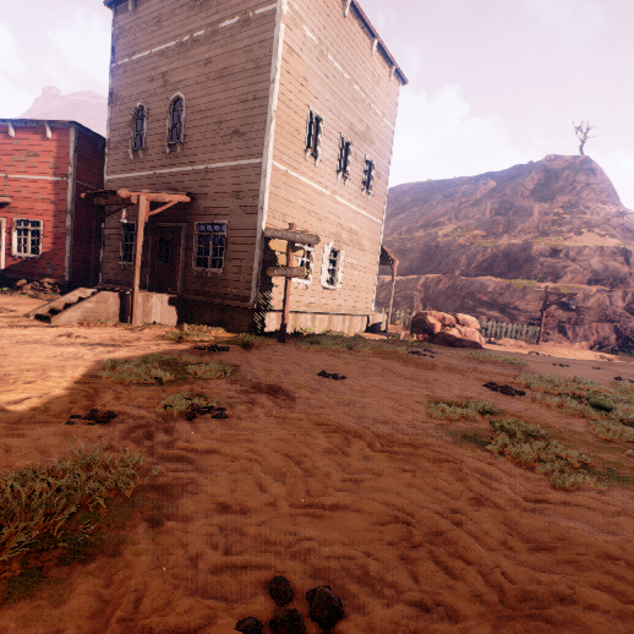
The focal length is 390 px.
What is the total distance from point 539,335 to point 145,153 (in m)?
19.6

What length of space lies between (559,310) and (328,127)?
17.2m

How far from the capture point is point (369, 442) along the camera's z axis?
4.15m

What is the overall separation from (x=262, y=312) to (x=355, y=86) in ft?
29.7

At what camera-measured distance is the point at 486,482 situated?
340 cm

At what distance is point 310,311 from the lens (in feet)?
44.6

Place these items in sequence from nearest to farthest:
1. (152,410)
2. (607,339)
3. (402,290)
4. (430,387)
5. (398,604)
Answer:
(398,604)
(152,410)
(430,387)
(607,339)
(402,290)

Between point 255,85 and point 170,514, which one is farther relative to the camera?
point 255,85

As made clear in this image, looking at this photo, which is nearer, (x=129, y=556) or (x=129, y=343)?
(x=129, y=556)

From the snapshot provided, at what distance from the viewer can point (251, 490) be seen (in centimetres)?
286

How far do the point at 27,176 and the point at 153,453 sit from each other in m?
18.1

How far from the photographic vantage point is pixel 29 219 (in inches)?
653

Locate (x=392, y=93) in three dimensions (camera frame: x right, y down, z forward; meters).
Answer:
(3.21, -9.35, 17.06)

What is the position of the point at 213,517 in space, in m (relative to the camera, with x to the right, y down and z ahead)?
(-0.67, 1.30, 2.48)

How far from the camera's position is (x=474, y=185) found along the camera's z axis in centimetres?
5149

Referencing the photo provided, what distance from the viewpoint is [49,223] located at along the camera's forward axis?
16.4 metres

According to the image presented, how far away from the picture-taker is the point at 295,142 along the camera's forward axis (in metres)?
12.1

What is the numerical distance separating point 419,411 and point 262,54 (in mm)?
10715

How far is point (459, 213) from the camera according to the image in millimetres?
45945

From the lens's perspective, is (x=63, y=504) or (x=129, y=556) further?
(x=63, y=504)

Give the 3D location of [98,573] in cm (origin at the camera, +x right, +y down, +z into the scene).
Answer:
(-109, 129, 191)

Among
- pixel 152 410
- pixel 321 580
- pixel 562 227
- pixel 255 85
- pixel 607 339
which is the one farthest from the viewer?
pixel 562 227

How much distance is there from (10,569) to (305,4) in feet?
46.5
